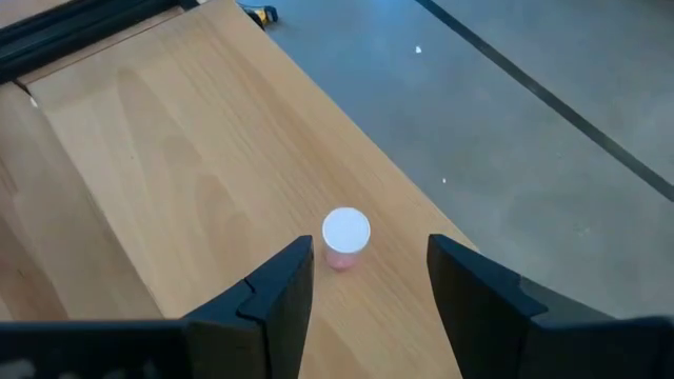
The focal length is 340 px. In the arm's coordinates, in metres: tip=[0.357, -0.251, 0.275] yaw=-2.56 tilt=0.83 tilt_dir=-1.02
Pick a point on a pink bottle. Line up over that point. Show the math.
Pink bottle: pixel (347, 237)
Spot straight below the gripper: (353, 307)
Error right in the picture ≈ -0.007 m
Error up in the picture ≈ 0.027 m
Picture right, in the arm's axes = (cos(yaw), sin(yaw)) = (cos(-2.56), sin(-2.56)) = (-0.836, -0.549)
Picture up, in the arm's axes = (-sin(yaw), cos(yaw)) = (0.549, -0.836)
Move = error right × picture right + error up × picture up = -0.007 × (-0.836, -0.549) + 0.027 × (0.549, -0.836) = (0.021, -0.019) m
Target = tip + move = (0.357, -0.251) + (0.021, -0.019) = (0.378, -0.270) m
Distance to move = √(0.021² + (-0.019)²) = 0.028 m
Lined up to begin with (within 0.02 m)? 0.028 ≥ 0.02, so no
